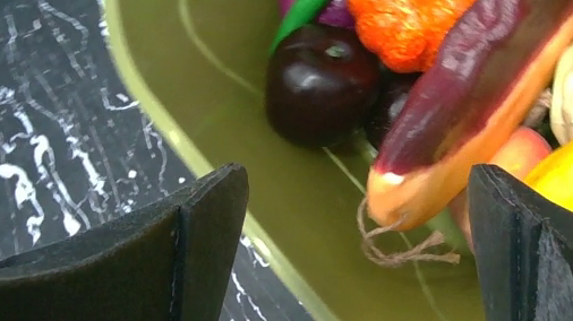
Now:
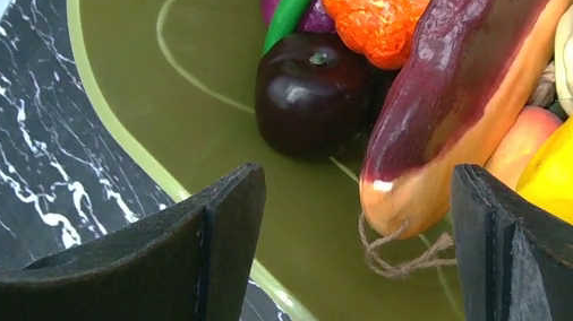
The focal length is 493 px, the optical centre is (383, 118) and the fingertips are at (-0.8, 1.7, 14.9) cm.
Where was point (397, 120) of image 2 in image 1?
[417, 119]
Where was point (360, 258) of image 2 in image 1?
[356, 244]
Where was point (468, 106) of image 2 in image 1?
[473, 118]
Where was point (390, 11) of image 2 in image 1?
[414, 19]
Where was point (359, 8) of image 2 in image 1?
[385, 11]
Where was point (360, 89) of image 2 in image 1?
[371, 87]
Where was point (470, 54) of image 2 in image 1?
[488, 71]
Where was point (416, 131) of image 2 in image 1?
[431, 132]
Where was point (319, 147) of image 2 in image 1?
[320, 136]
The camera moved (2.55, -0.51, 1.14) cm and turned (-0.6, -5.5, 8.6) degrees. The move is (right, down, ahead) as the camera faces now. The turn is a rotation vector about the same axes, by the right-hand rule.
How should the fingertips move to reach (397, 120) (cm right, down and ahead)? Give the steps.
In image 1: (417, 119)
Lens distortion: small
Without the rotation = (417, 119) rotated by (0.6, 5.5, -8.6) degrees = (464, 105)
Shift in x = 464 - 397 = 67 px
Pixels from centre = 464 - 383 = 81 px
Depth = (focal length × move right - pixels from centre × move ahead) / shift = (493 × 2.55 - 81 × 1.14) / 67 = (1257.15 - 92.34) / 67 = 1164.81 / 67 = 17.4 cm
Right of the camera = (x - centre x) × depth / focal length = (397 - 383) × 17.4 / 493 = 0.5 cm
Down from the camera = (y - centre y) × depth / focal length = (120 - 118) × 17.4 / 493 = 0.1 cm
From the fingertips = (right, down, depth) - fingertips = (0.5, 0.1, 17.4) - (-0.8, 1.7, 14.9) = (1.3, -1.6, 2.5) cm
Between the fingers? no
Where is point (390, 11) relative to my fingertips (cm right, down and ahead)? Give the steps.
In image 1: (414, 19)
Lens distortion: small
Without the rotation = (414, 19) rotated by (0.6, 5.5, -8.6) degrees = (446, 6)
Shift in x = 446 - 390 = 56 px
Pixels from centre = 446 - 383 = 63 px
Depth = (focal length × move right - pixels from centre × move ahead) / shift = (493 × 2.55 - 63 × 1.14) / 56 = (1257.15 - 71.82) / 56 = 1185.33 / 56 = 21.2 cm
Right of the camera = (x - centre x) × depth / focal length = (390 - 383) × 21.2 / 493 = 0.3 cm
Down from the camera = (y - centre y) × depth / focal length = (11 - 118) × 21.2 / 493 = -4.6 cm
From the fingertips = (right, down, depth) - fingertips = (0.3, -4.6, 21.2) - (-0.8, 1.7, 14.9) = (1.1, -6.3, 6.3) cm
Between the fingers? no
